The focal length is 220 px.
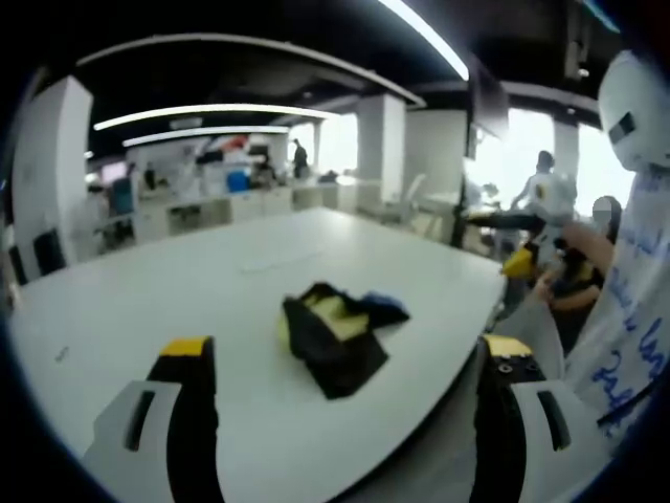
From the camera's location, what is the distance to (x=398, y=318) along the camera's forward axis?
0.46 meters

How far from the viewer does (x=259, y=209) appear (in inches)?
96.81

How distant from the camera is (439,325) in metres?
0.44

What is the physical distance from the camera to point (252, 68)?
2.55 metres

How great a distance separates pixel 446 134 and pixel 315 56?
139.44 inches

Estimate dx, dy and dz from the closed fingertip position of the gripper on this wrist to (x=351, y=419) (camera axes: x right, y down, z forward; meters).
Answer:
(0.013, 0.191, 0.118)

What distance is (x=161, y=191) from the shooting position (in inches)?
152.87

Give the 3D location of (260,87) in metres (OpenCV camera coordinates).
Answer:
(-1.665, -3.160, 3.398)

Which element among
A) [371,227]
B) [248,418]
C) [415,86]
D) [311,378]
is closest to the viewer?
[248,418]

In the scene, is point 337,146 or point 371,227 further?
point 337,146

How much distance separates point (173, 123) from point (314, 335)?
6.62 m

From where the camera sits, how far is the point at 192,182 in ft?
6.34

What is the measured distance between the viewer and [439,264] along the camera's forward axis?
725 millimetres

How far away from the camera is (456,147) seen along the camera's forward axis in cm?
433.1

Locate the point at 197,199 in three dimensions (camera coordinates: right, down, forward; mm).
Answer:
(-1566, -497, 1983)

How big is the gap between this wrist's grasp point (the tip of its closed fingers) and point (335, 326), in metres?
0.28

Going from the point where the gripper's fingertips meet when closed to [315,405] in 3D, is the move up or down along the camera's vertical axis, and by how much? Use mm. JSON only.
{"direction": "down", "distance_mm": 180}

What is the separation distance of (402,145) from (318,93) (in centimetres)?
223.5

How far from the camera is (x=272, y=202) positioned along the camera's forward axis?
2.55m

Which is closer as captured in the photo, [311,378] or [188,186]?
[311,378]

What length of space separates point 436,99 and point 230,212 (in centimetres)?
514.0

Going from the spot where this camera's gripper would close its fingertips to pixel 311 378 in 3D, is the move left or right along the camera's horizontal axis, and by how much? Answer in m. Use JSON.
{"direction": "left", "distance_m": 0.049}

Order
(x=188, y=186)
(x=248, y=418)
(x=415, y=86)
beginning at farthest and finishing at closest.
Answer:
1. (x=415, y=86)
2. (x=188, y=186)
3. (x=248, y=418)

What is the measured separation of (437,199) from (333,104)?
419.7cm

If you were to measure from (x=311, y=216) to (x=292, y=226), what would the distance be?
0.729 feet

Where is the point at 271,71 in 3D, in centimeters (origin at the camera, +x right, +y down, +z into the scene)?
(-122.5, -296.5, 279.4)

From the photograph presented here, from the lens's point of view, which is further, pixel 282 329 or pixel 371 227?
pixel 371 227
